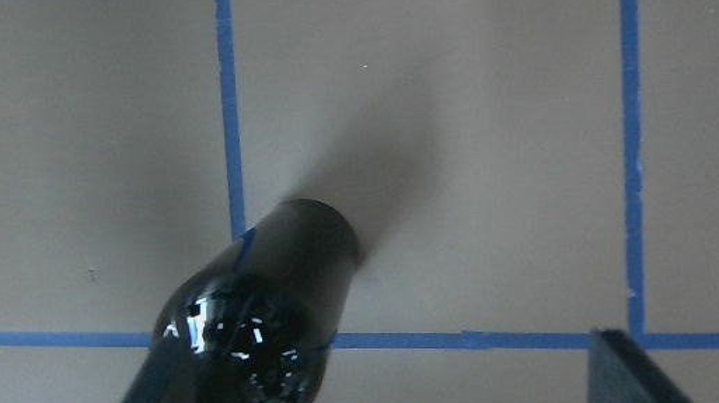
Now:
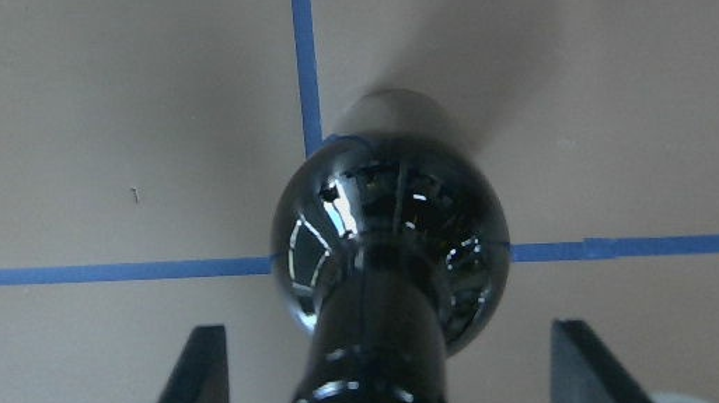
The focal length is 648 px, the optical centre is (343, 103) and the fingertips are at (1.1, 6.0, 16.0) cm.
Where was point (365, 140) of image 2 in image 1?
[236, 267]
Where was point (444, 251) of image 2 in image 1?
[259, 367]
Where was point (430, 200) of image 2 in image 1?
[264, 323]
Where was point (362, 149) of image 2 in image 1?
[230, 276]
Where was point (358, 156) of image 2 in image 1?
[224, 281]
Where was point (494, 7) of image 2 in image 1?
[386, 135]
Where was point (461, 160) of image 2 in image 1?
[304, 286]
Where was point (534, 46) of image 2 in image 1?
[419, 168]
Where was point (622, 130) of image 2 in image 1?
[493, 241]
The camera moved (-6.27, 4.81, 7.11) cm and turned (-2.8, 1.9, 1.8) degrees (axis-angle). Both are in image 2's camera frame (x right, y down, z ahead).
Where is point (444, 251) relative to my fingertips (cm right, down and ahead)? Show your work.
Same point in image 1: (259, 367)
Lens distortion: small
Corrected for the turn = (259, 367) rotated by (2.8, -1.9, -1.8) degrees = (247, 335)
Parallax in x = 247 - 444 = -197 px
Pixels from centre = 247 - 343 = -96 px
Depth = (focal length * move right - pixels from centre * move ahead) / parallax = (648 * (-6.27) - (-96) * 7.11) / (-197) = (-4062.96 - (-682.56)) / (-197) = -3380.4 / (-197) = 17.2 cm
Right of the camera = (x - centre x) * depth / focal length = (444 - 343) * 17.2 / 648 = 2.7 cm
Down from the camera = (y - centre y) * depth / focal length = (251 - 103) * 17.2 / 648 = 3.9 cm
Offset = (right, down, depth) - fingertips = (2.7, 3.9, 17.2) - (1.1, 6.0, 16.0) = (1.6, -2.1, 1.2) cm
If I closed now, would that point be between the fingertips? no
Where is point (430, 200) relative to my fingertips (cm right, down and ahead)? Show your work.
Same point in image 1: (264, 323)
Lens distortion: small
Corrected for the turn = (264, 323) rotated by (2.8, -1.9, -1.8) degrees = (250, 292)
Parallax in x = 250 - 430 = -180 px
Pixels from centre = 250 - 343 = -93 px
Depth = (focal length * move right - pixels from centre * move ahead) / parallax = (648 * (-6.27) - (-93) * 7.11) / (-180) = (-4062.96 - (-661.23)) / (-180) = -3401.73 / (-180) = 18.9 cm
Right of the camera = (x - centre x) * depth / focal length = (430 - 343) * 18.9 / 648 = 2.5 cm
Down from the camera = (y - centre y) * depth / focal length = (200 - 103) * 18.9 / 648 = 2.8 cm
Offset = (right, down, depth) - fingertips = (2.5, 2.8, 18.9) - (1.1, 6.0, 16.0) = (1.4, -3.2, 2.9) cm
If I closed now, would that point be between the fingertips? no
